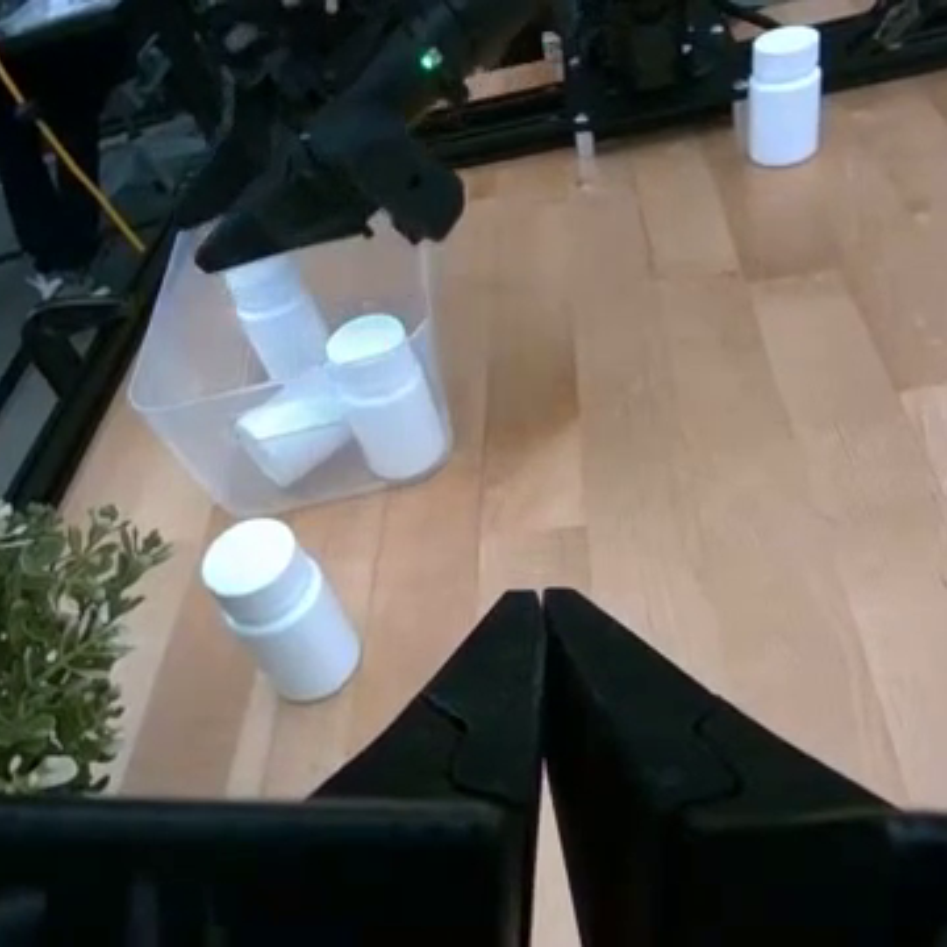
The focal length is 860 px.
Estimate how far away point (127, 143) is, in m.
2.911
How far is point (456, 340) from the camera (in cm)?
48.6
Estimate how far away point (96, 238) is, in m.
2.423
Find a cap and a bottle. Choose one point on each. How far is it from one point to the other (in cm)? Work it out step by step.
Cap: at (785, 48), depth ≈ 48.6 cm
Bottle: at (259, 574), depth ≈ 30.0 cm
Difference across the image ≈ 38.6 cm
Depth difference = 48.6 − 30.0 = 18.6 cm
Total distance = √(difference across the image² + depth difference²) = √(38.6² + 18.6²) = 42.8 cm
